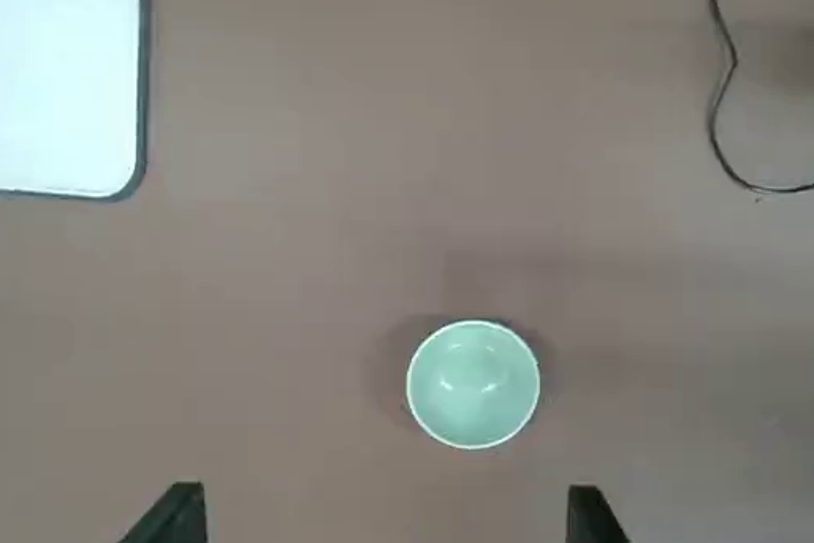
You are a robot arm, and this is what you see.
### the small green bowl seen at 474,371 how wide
About 121 mm

